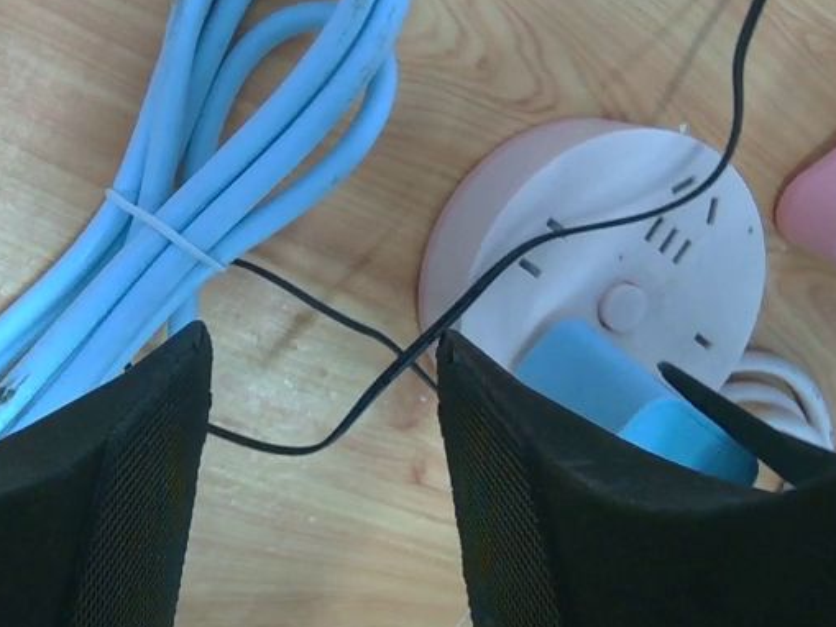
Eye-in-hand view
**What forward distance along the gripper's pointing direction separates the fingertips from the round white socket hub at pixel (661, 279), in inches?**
1.7

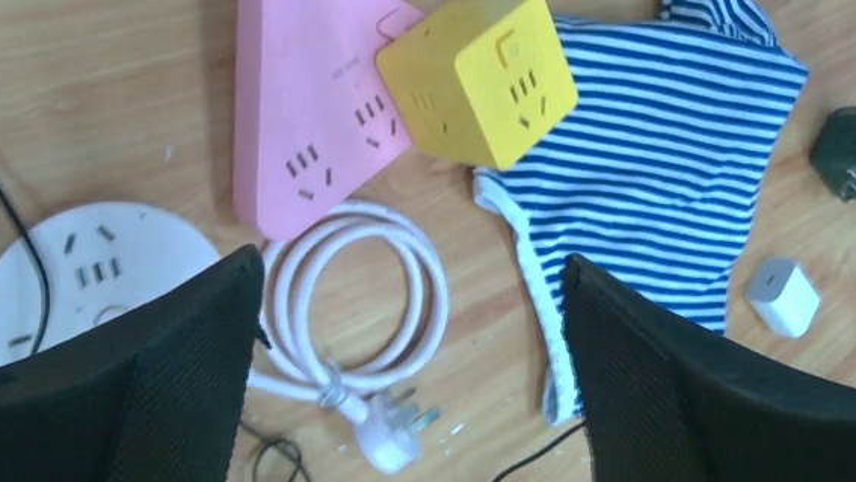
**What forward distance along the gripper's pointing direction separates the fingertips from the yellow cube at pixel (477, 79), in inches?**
4.8

